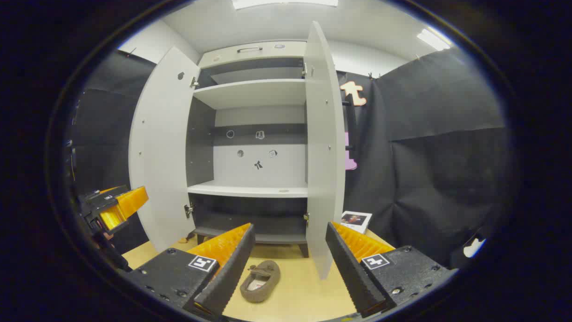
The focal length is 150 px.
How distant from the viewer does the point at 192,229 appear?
1.488 ft

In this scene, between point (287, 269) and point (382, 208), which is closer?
point (287, 269)

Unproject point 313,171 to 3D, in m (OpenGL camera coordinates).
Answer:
(0.070, -0.031, -0.379)

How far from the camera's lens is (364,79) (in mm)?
1043

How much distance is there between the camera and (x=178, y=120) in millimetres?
434

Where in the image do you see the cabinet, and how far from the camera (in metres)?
[248, 94], 0.600 metres

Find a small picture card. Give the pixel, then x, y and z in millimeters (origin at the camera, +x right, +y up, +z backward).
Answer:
(355, 220), at (332, -319, -601)

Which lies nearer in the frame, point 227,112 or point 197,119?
point 197,119

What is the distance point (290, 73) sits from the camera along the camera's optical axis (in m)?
0.646

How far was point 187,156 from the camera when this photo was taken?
51.5 cm

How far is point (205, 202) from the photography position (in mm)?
610

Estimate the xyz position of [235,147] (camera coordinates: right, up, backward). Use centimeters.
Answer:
(-26.5, 8.5, -75.8)

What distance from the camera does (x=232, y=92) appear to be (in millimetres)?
558

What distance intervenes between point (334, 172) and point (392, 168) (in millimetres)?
1066

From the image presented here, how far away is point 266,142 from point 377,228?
3.743 ft

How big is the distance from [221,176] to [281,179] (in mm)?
325

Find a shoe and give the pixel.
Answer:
(260, 286)

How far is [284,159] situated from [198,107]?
52.3 cm

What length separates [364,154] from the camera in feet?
3.309

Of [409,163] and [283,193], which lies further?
[409,163]
